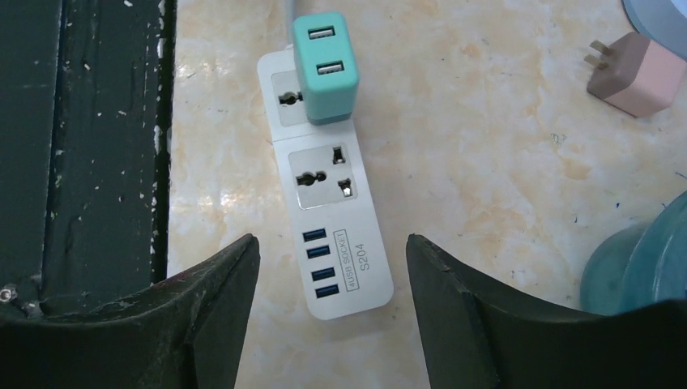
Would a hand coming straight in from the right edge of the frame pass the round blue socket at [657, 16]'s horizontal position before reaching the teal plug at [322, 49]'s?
yes
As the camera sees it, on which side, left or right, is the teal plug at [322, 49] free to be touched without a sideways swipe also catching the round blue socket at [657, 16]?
left
